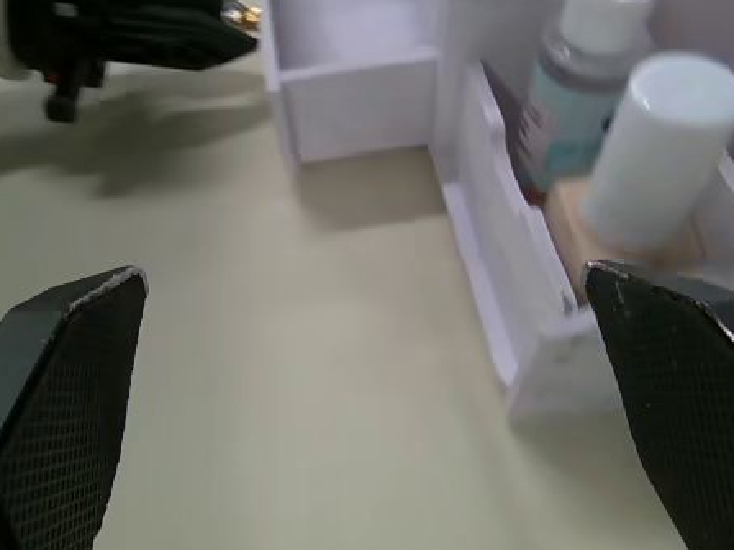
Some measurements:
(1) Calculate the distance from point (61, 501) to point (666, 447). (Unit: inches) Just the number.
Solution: 2.9
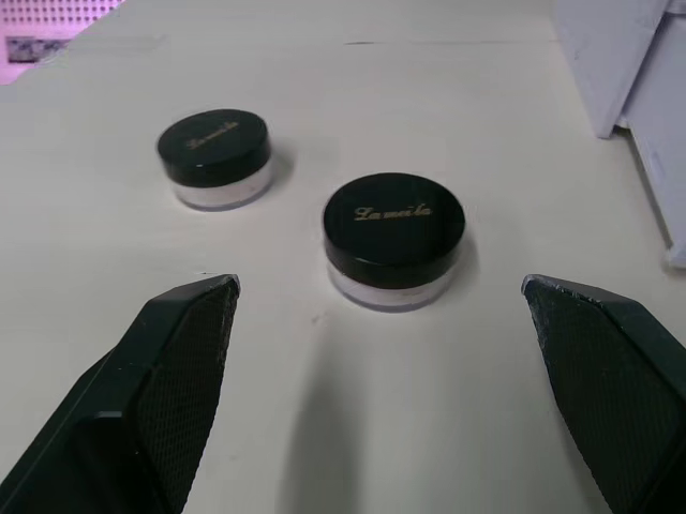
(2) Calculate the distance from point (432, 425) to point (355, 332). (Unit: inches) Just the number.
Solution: 1.7
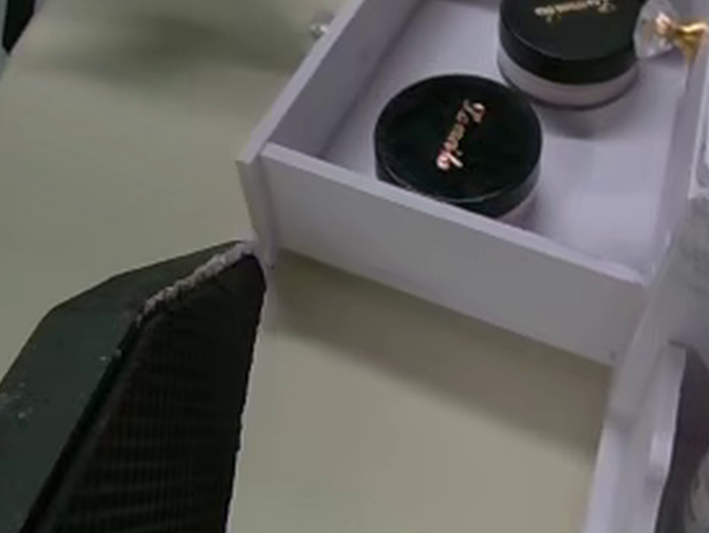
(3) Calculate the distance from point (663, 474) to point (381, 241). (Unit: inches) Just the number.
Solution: 4.7
